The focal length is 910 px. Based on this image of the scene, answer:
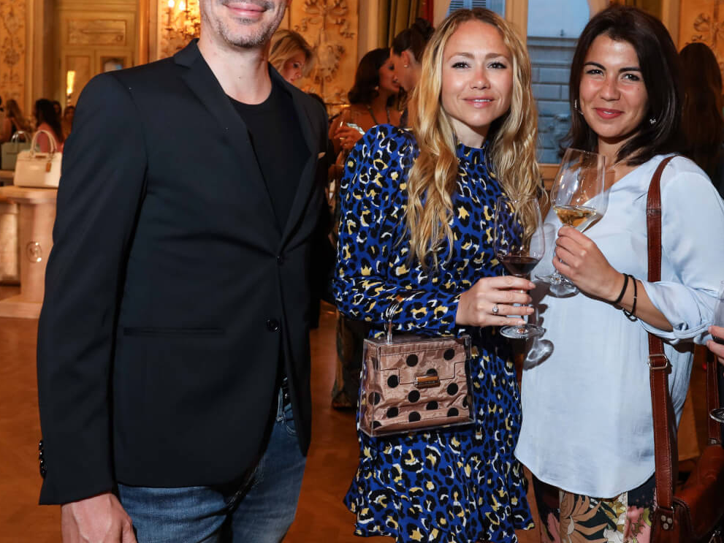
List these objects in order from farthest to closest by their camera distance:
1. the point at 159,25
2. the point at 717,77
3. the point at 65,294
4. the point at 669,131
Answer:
the point at 159,25
the point at 717,77
the point at 669,131
the point at 65,294

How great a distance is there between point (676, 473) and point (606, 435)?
151mm

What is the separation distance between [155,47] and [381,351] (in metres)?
6.71

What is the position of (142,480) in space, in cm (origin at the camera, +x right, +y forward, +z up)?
(-39, 173, -37)

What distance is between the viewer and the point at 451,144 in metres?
2.02

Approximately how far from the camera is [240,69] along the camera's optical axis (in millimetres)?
1804

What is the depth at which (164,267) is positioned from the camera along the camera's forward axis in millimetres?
1716

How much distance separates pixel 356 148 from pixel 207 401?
648mm

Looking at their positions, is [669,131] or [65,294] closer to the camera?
[65,294]

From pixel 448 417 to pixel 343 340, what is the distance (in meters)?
3.07

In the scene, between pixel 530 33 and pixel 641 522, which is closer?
pixel 641 522

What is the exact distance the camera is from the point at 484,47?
200 centimetres

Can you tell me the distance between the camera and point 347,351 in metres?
4.92

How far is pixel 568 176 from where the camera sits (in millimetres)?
1752

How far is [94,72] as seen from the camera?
13055 millimetres

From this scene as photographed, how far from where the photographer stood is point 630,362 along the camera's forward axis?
1.82 meters

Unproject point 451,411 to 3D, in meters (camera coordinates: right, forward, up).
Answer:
(0.18, 1.87, -0.28)

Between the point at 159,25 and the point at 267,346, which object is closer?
the point at 267,346

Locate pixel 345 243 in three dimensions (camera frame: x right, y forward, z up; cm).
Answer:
(-3, 199, 6)

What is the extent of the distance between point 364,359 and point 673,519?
0.67 meters

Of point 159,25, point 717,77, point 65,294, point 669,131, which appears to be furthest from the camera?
point 159,25

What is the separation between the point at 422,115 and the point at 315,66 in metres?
5.98

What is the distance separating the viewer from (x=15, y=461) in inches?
183
